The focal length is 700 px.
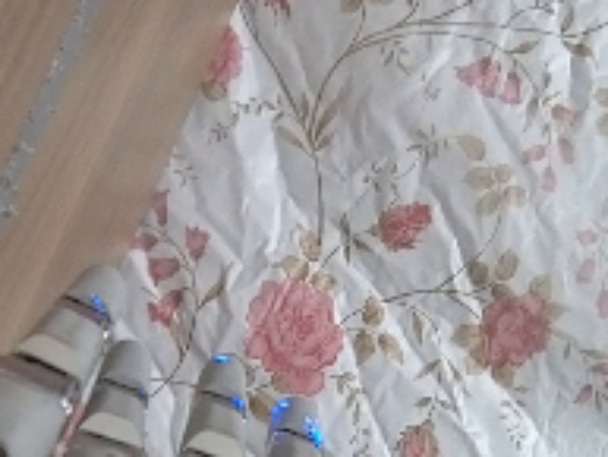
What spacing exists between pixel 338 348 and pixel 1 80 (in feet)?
1.145

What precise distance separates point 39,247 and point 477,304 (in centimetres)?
34.9

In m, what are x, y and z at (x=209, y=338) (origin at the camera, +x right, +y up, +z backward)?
(-0.072, -0.079, -0.527)

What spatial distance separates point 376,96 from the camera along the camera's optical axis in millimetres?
573

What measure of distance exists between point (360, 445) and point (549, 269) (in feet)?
0.641

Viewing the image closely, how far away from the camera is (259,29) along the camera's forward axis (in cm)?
58.4

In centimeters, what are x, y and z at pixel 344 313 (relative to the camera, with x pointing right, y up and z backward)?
(3.2, -6.4, -54.9)

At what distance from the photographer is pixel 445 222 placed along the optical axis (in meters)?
0.562

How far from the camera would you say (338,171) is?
0.568 meters

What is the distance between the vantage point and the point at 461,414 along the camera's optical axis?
0.542 meters

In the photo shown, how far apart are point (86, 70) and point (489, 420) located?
0.389 metres

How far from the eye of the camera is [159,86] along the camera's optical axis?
441 millimetres

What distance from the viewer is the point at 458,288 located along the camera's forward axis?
0.560 metres

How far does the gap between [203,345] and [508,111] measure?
29.1 cm

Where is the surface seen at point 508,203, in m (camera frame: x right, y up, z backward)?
(0.159, 0.014, -0.565)

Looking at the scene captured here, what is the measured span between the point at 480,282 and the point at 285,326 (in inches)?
6.20

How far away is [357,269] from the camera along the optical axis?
0.560 meters

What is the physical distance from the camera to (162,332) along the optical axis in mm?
525
